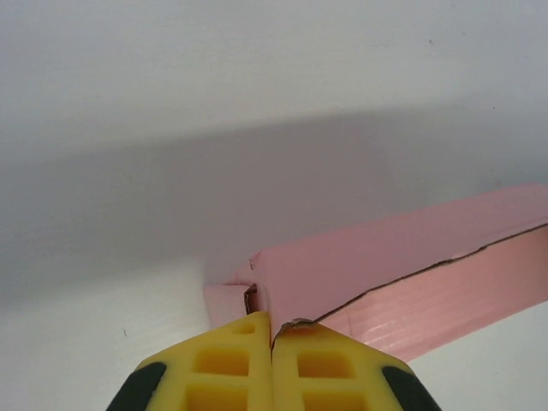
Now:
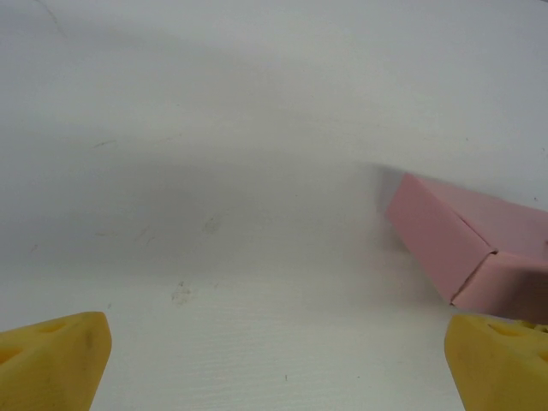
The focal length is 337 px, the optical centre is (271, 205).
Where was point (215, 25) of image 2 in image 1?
out of view
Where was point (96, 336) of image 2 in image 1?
on the gripper
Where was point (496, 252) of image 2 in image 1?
moved
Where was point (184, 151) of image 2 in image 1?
out of view
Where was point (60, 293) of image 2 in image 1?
out of view
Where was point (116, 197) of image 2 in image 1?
out of view
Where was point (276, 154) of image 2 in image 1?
[44, 39]
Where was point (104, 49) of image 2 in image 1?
out of view
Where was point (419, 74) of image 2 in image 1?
out of view
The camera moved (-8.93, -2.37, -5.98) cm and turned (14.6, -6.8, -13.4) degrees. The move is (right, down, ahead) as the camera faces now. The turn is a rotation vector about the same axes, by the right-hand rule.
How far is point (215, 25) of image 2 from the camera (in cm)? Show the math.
In image 1: out of view, so can't triangulate
Depth ~ 31.4 cm
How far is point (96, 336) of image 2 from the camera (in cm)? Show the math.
In image 1: it moves with the camera, so can't triangulate
Depth ~ 8.9 cm
